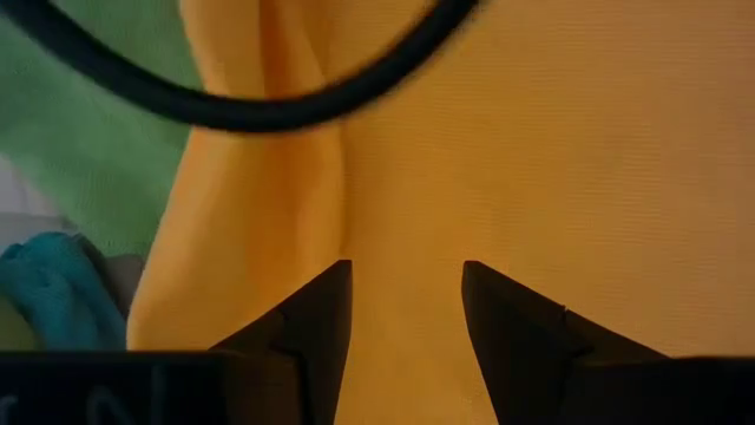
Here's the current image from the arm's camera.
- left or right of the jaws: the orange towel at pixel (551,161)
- Right
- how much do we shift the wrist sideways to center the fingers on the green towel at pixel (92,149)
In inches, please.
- 5.8 in to the left
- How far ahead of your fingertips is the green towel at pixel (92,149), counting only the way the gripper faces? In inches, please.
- 3.2 in
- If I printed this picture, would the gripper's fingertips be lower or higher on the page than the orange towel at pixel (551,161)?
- Lower
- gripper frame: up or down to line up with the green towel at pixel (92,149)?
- Up
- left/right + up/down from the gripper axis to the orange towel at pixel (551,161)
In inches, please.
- 2.3 in to the right, then 1.0 in up
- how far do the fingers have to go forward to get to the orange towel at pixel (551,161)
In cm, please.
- 5.3 cm
